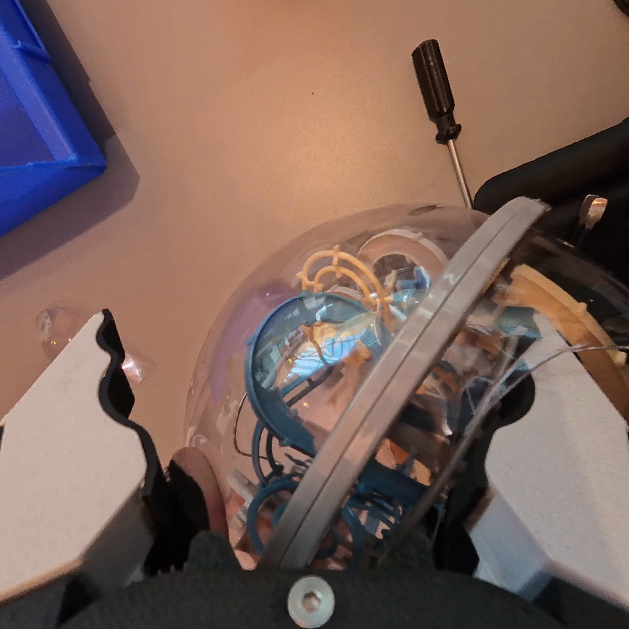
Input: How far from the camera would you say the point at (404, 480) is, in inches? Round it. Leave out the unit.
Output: 4
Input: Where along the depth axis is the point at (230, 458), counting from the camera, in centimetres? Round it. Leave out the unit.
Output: 11
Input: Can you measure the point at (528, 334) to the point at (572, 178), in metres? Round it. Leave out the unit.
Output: 0.16
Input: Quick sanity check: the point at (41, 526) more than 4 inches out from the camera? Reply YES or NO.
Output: NO
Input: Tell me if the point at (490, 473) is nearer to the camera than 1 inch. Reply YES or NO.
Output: NO
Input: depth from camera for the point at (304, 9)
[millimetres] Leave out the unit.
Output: 231
